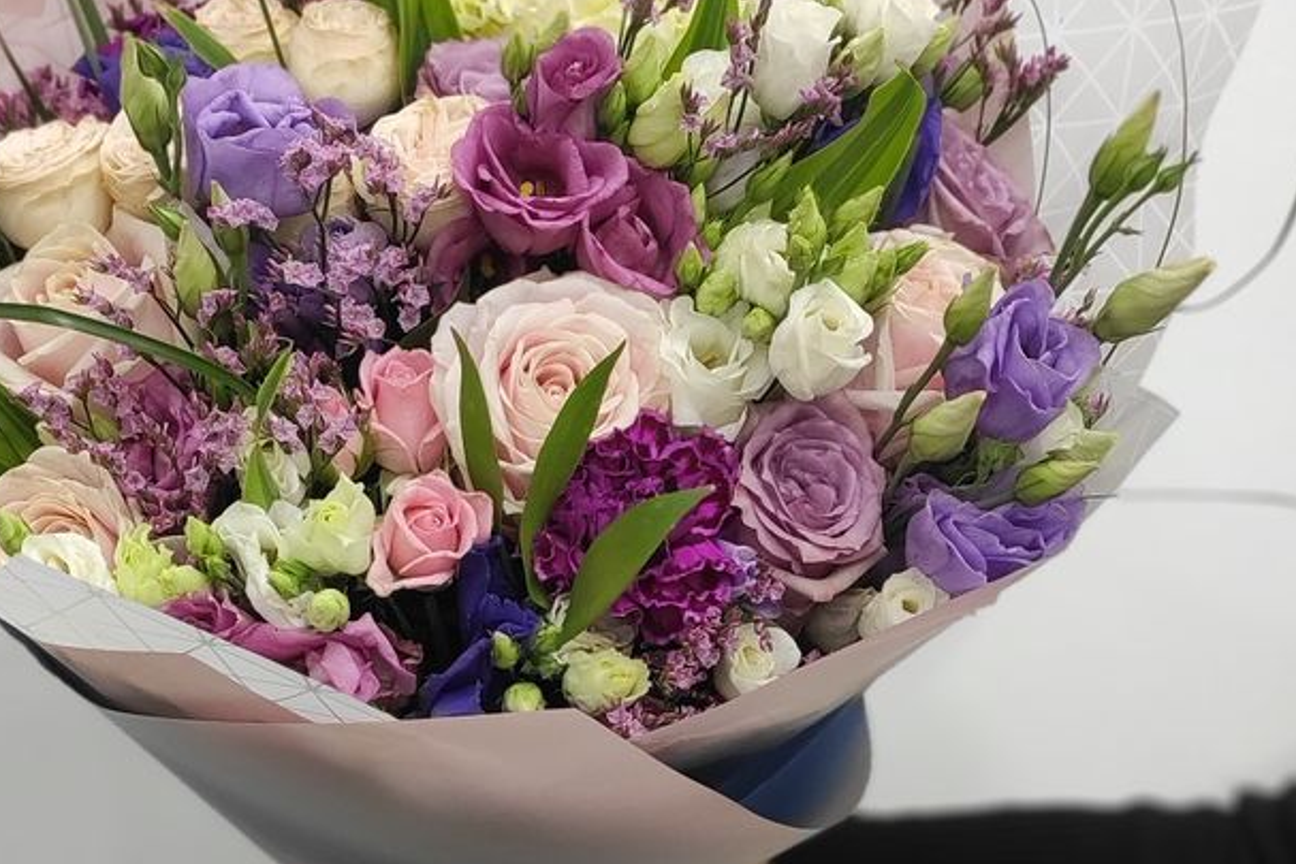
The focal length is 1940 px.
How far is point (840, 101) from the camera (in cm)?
60.7
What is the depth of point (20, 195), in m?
0.63
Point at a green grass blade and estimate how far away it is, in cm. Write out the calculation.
Pixel: (624, 555)
Edges: (560, 632), (686, 487)
Span in pixels = sqrt((686 - 560)^2 + (632 - 487)^2) = 192 px
Physical span ≈ 5.4 cm
Depth = focal length * physical span / span in pixels = 1940 * 5.4 / 192 = 54.6 cm
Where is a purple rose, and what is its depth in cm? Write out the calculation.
Pixel: (812, 493)
Edges: (797, 402), (827, 598)
Span in pixels = sqrt((827 - 797)^2 + (598 - 402)^2) = 198 px
Physical span ≈ 5.9 cm
Depth = focal length * physical span / span in pixels = 1940 * 5.9 / 198 = 57.8 cm
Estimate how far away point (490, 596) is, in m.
0.58
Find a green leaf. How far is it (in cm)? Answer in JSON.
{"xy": [95, 333], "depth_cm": 57.0}
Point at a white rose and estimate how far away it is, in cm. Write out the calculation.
Pixel: (547, 361)
Edges: (432, 404), (660, 321)
Span in pixels = sqrt((660 - 432)^2 + (404 - 321)^2) = 243 px
Physical span ≈ 7.2 cm
Depth = focal length * physical span / span in pixels = 1940 * 7.2 / 243 = 57.5 cm
